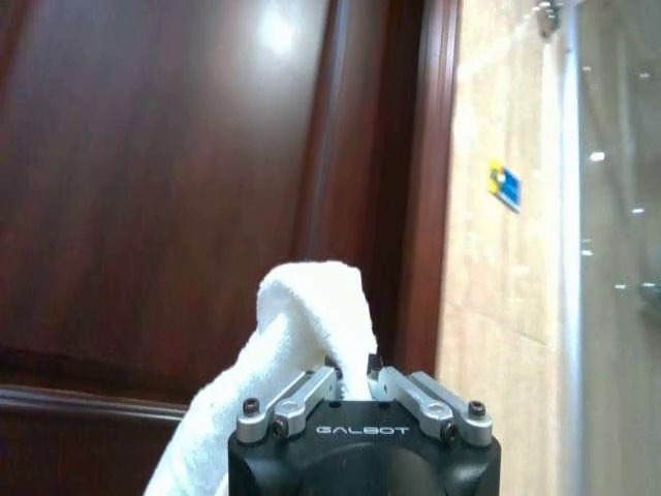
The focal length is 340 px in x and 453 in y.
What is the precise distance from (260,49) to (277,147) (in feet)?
0.406

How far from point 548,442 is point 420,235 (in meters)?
0.469

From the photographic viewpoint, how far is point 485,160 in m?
0.693

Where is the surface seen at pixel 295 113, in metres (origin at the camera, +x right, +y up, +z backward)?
(-0.070, 0.169, -0.561)

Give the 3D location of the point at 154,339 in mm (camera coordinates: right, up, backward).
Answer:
(-230, -86, -417)

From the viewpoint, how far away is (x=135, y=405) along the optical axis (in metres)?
0.391

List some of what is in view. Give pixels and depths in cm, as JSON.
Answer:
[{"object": "towel", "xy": [298, 340], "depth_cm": 17.4}]

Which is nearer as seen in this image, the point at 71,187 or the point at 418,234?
the point at 71,187

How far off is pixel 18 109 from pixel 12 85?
0.80 inches

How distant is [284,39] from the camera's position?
56.3cm

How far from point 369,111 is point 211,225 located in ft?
1.141

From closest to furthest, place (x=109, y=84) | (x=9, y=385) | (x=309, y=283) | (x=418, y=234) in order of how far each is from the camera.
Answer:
(x=309, y=283)
(x=9, y=385)
(x=109, y=84)
(x=418, y=234)

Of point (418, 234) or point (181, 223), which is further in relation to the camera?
point (418, 234)

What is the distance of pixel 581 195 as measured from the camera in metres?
0.914

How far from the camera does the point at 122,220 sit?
1.372ft

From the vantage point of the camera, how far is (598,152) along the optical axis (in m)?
0.930

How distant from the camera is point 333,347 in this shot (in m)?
0.161

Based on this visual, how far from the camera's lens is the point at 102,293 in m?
0.397
